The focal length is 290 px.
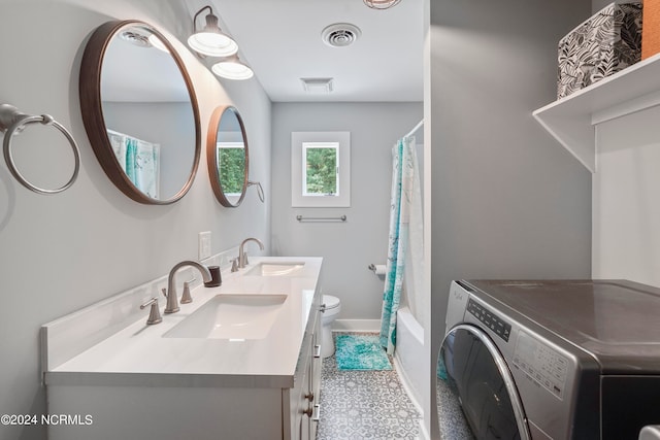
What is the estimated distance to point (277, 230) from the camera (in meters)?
2.92

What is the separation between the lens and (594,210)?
1360 millimetres

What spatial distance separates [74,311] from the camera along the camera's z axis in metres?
0.73

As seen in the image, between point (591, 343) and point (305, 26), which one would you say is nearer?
point (591, 343)

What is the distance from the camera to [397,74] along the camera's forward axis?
7.59 ft

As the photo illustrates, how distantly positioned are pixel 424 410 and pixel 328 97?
2.59 m

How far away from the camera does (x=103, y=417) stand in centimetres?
64

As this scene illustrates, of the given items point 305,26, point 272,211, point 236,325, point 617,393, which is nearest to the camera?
point 617,393

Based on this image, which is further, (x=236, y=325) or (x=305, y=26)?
(x=305, y=26)

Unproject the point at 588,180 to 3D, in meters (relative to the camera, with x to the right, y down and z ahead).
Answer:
(1.23, -0.19, 1.37)

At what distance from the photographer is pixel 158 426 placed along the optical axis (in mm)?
636

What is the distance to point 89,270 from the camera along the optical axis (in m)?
0.77

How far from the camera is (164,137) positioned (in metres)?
1.08

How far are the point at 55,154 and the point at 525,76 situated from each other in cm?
181

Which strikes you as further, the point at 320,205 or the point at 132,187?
the point at 320,205

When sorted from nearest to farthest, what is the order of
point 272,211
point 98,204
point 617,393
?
point 617,393 < point 98,204 < point 272,211

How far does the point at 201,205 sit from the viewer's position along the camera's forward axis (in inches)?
55.4

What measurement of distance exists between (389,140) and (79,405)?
283cm

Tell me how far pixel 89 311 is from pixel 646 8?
5.76ft

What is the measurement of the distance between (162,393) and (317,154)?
101 inches

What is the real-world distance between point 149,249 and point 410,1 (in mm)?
1713

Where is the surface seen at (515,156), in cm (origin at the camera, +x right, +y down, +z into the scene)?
(89, -31, 138)

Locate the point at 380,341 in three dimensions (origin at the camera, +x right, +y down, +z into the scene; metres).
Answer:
(0.45, 1.10, 2.59)
